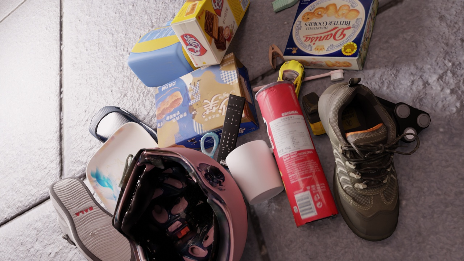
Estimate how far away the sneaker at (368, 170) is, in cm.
45.0
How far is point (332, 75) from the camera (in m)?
0.64
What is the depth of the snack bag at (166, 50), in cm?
80.2
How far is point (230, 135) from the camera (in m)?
0.61
